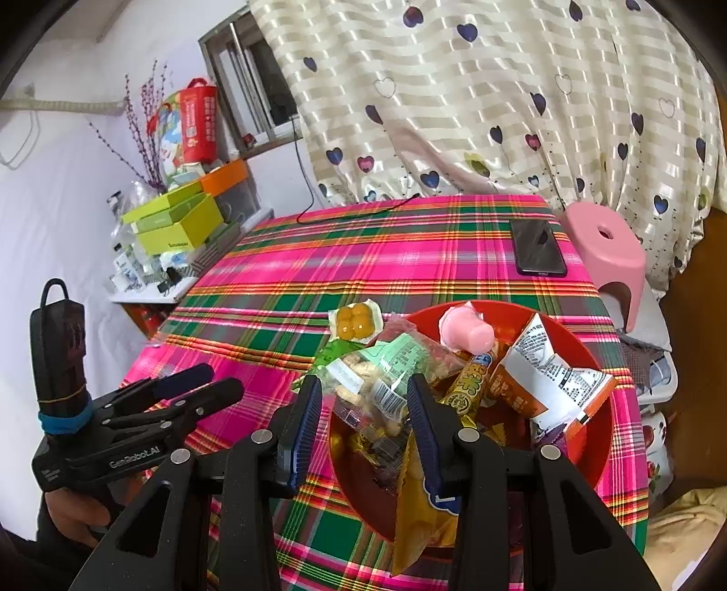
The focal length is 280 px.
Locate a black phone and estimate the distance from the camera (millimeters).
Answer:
(539,248), 350 millimeters

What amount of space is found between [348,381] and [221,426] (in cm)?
19.0

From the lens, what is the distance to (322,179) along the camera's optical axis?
2.432 ft

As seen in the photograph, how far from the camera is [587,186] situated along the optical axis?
1.599ft

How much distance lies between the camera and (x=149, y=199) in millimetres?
725

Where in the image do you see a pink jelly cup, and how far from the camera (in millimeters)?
(468, 330), 218 millimeters

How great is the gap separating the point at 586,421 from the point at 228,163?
38.99 inches

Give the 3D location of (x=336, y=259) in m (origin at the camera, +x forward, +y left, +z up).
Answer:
(0.479, 0.047, 0.086)

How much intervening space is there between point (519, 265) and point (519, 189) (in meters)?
0.34

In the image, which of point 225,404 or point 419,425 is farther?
point 225,404

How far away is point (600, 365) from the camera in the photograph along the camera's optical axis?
0.666 feet

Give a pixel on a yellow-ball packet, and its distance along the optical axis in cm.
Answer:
(355, 321), 32.3 cm

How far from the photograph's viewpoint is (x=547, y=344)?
178 mm

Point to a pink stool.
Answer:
(605, 250)

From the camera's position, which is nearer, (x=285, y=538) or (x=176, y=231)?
(x=285, y=538)

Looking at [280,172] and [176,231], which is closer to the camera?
[176,231]

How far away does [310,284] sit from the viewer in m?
0.44

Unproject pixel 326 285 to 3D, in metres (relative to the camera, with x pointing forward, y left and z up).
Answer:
(0.425, 0.056, 0.037)

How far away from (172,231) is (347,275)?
522 mm

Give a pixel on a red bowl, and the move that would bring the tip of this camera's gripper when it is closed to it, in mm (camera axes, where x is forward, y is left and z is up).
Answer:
(586,355), offset (40, -179, 0)

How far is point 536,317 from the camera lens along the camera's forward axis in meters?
0.19

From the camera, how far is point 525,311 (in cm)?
22.1

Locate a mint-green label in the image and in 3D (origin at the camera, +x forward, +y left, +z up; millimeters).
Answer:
[404, 357], at (185, -28, -32)
